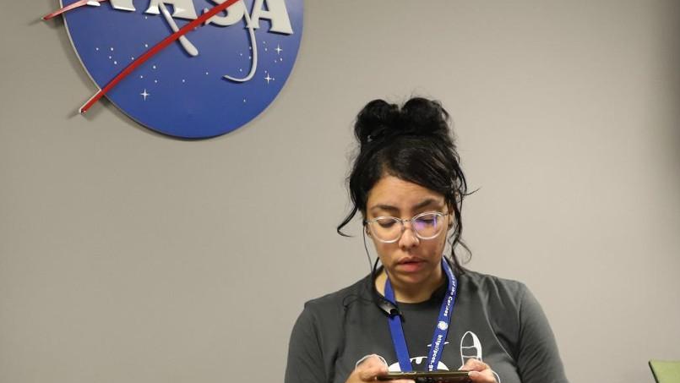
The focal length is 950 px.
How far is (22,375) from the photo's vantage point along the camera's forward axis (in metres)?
2.60

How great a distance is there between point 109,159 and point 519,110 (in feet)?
6.12

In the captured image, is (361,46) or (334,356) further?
(361,46)

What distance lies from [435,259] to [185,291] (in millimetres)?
1159

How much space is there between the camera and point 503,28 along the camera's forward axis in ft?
12.8

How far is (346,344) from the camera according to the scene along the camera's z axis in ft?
6.69

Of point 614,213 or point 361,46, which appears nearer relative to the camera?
point 361,46

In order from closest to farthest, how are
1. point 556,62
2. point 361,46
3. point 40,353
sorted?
1. point 40,353
2. point 361,46
3. point 556,62

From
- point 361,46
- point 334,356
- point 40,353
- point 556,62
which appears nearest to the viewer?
point 334,356

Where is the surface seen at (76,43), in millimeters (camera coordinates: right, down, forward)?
(-752, -422, 2685)

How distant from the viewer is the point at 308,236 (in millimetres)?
3294

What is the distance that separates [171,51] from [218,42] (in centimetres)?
17

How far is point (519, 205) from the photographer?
156 inches

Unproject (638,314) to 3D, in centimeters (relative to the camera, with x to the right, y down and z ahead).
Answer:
(139, 57, 453)

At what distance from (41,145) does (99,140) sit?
0.18m

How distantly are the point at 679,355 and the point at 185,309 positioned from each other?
2814 mm

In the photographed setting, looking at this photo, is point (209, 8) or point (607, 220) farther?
point (607, 220)

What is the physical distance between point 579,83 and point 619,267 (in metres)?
0.87

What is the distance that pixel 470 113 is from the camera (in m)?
3.80

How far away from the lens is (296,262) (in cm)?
326

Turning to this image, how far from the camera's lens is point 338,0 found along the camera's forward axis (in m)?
3.35

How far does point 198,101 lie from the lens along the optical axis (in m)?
2.96

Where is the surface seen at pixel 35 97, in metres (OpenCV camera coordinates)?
(-0.85, -0.26, 2.64)
